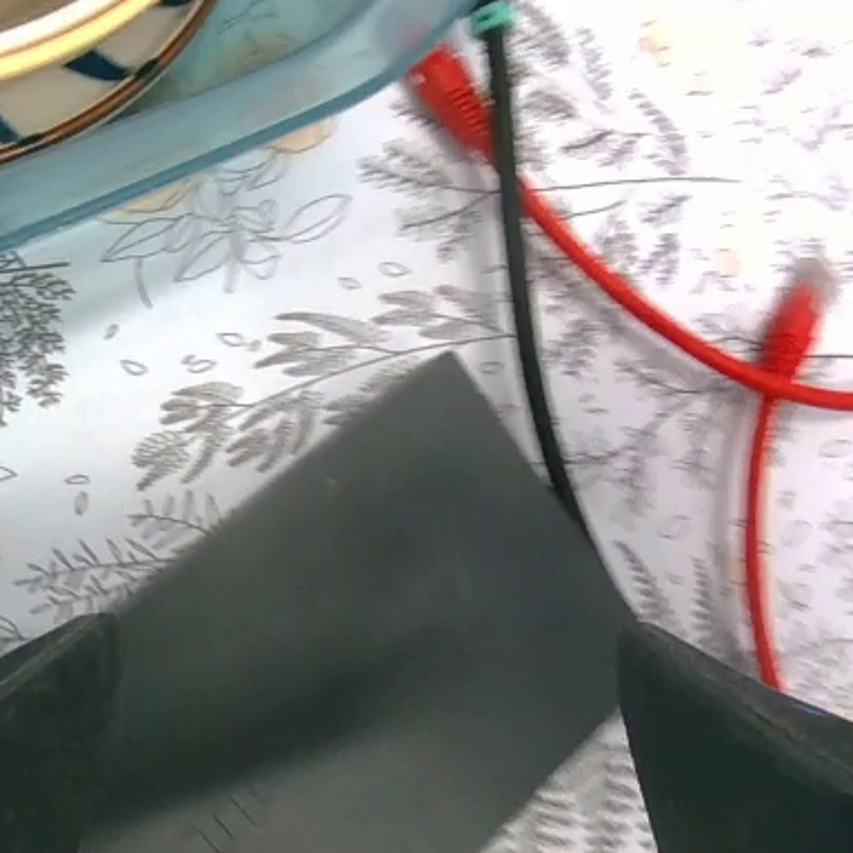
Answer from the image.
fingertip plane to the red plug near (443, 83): 156 mm
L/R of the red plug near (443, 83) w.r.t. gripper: right
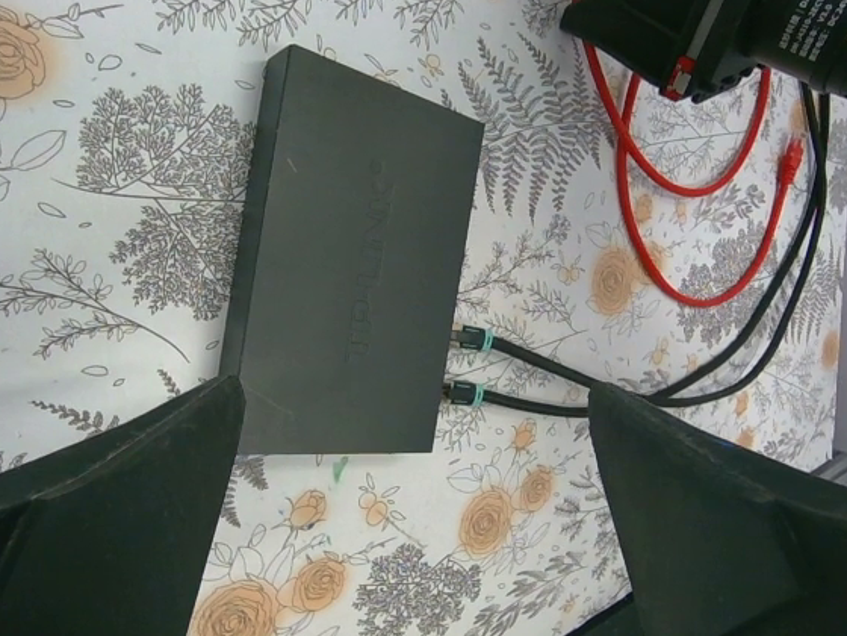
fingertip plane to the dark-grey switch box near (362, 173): 123 mm
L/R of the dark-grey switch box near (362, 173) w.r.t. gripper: left
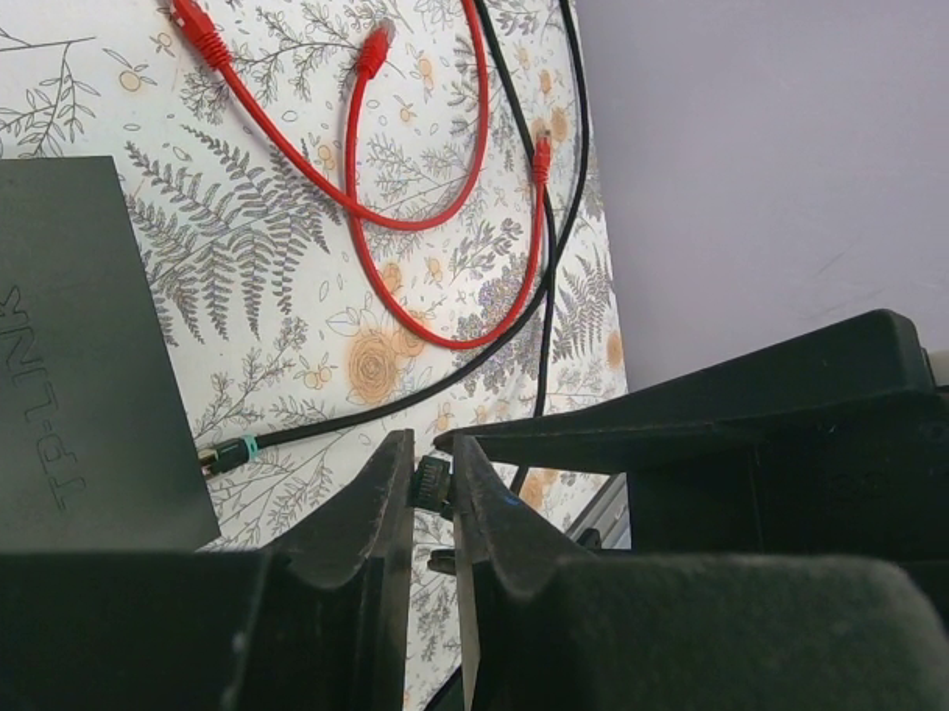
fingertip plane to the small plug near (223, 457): 64 mm
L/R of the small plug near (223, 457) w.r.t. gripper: left
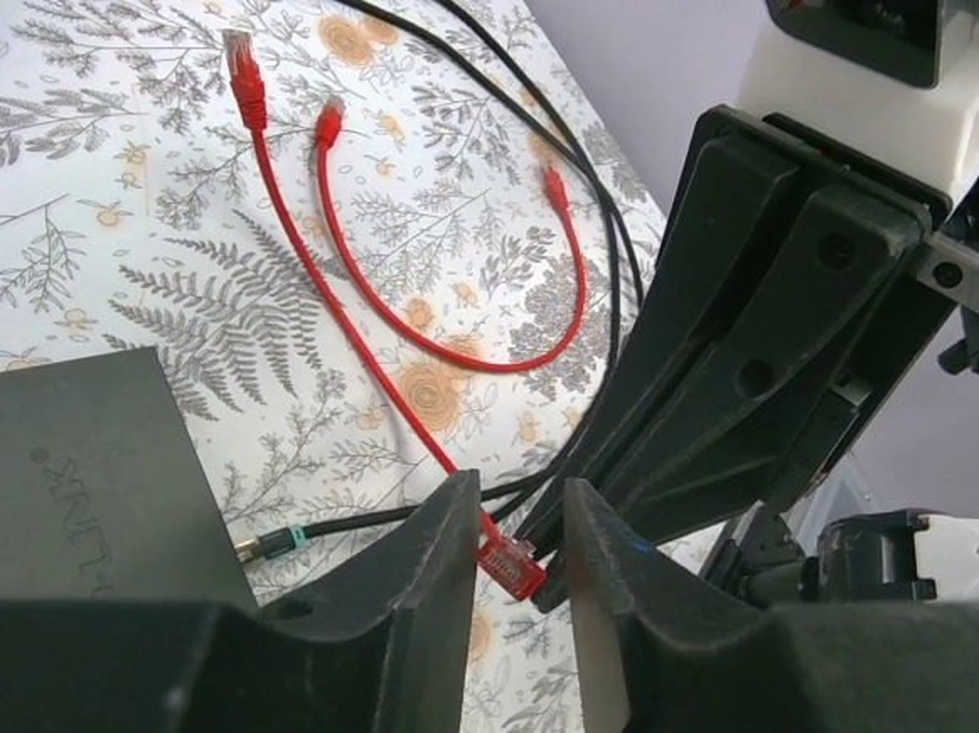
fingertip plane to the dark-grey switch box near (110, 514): 51 mm
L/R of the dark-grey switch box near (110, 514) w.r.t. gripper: left
